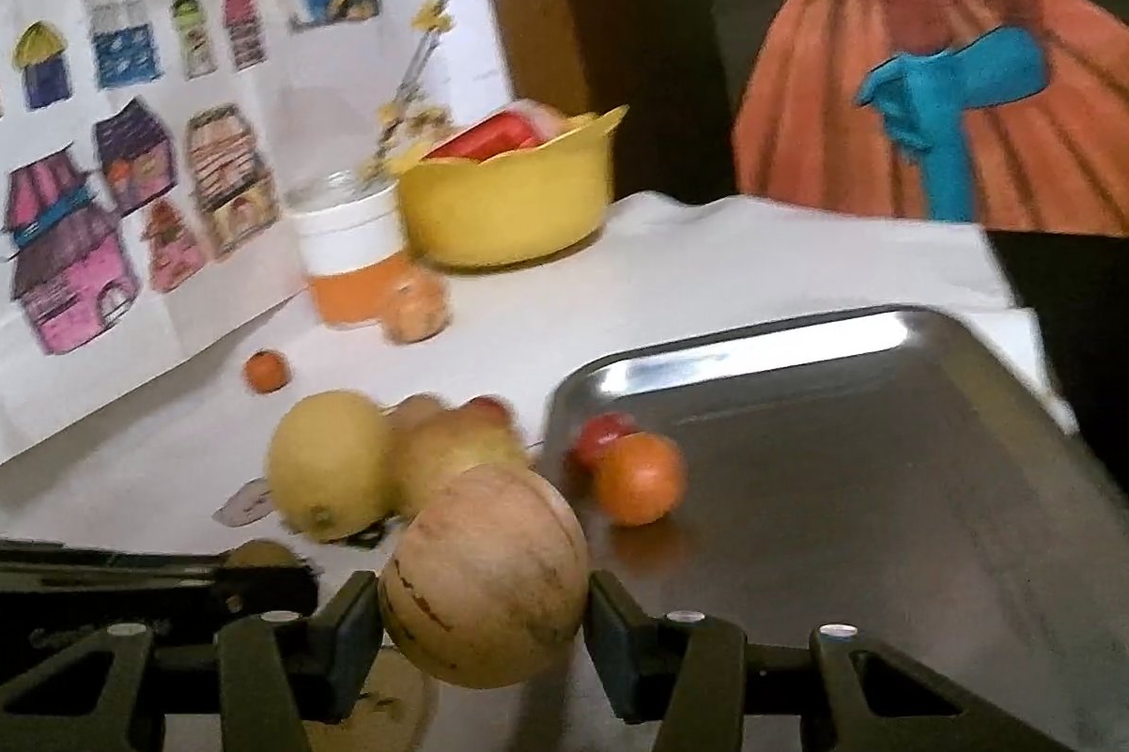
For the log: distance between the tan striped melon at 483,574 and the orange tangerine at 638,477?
They're about 4.9 in apart.

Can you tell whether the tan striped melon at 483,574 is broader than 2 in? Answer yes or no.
no

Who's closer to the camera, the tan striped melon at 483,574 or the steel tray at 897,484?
The tan striped melon is the nearer one.

